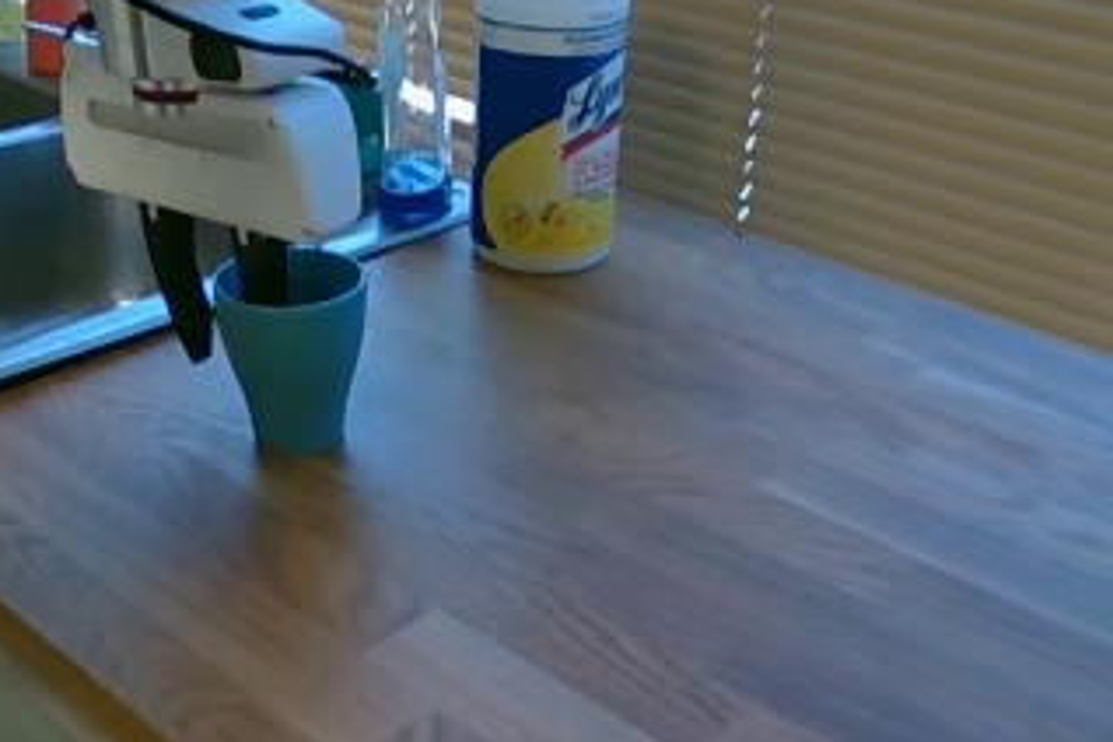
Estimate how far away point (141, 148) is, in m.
0.741
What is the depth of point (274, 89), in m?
0.659
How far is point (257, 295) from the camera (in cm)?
73.9
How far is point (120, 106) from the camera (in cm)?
74.3
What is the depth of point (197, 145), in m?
0.710
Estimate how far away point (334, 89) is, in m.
0.674
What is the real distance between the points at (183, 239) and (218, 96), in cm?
12.7
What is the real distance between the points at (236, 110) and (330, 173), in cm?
5.4
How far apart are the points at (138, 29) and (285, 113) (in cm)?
8.6
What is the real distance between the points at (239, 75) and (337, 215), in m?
0.081
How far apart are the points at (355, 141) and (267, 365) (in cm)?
14.5
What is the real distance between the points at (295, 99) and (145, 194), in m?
0.138
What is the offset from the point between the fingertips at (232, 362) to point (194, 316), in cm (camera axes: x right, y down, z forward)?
-2.3, -2.7, 0.5
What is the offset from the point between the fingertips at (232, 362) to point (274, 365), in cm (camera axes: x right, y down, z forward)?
2.7, 0.4, -2.4
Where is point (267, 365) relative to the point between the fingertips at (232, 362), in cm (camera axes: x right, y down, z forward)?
2.4, 0.4, -2.9
